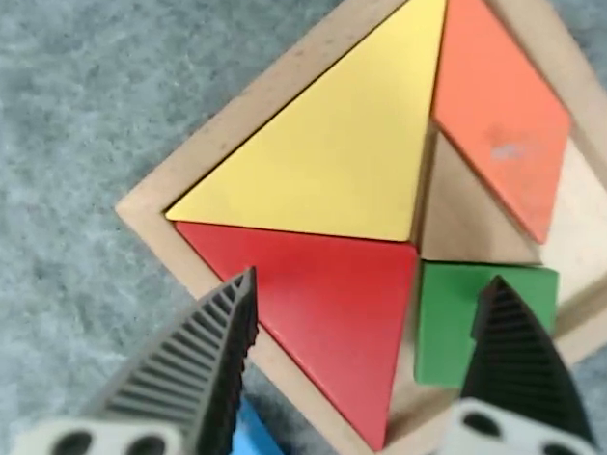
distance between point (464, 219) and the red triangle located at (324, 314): 4.5 cm
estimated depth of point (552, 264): 11.6 cm
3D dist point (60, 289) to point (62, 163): 3.7 cm
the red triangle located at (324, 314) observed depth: 12.2 cm
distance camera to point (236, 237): 11.5 cm
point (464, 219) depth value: 11.0 cm
